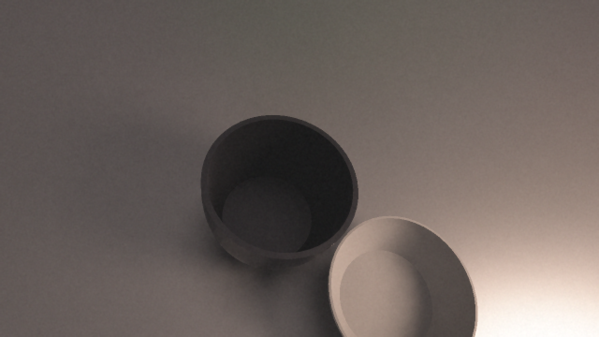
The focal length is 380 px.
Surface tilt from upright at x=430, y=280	39 degrees
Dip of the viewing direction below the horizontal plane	59 degrees
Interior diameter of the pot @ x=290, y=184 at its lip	4.0 inches
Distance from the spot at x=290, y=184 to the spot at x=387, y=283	4.5 inches
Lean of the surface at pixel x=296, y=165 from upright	16 degrees
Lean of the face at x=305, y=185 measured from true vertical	22 degrees
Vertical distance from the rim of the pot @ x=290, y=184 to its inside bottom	2.7 inches
